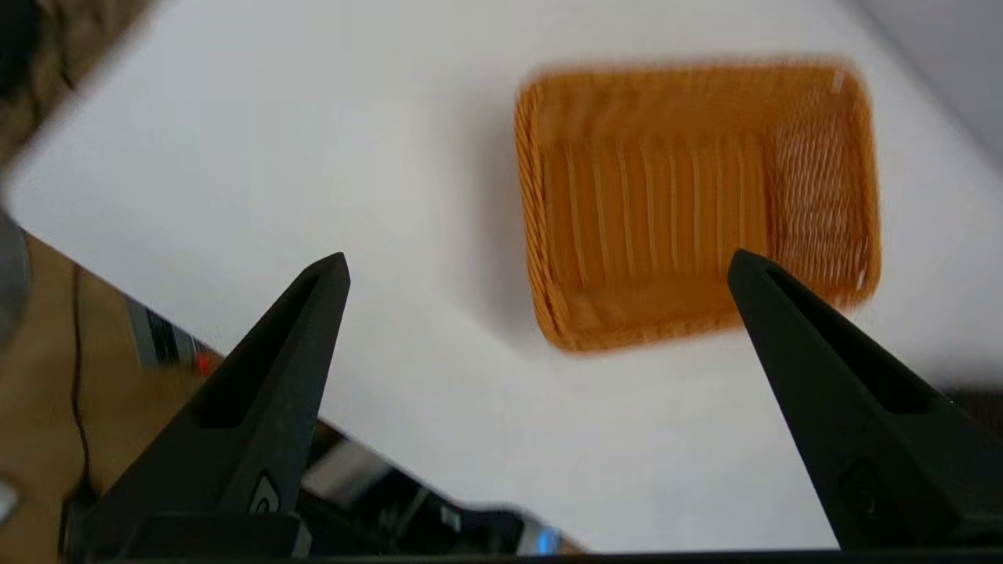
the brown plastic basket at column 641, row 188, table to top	9 centimetres
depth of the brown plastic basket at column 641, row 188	44 centimetres
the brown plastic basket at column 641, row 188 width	19 centimetres
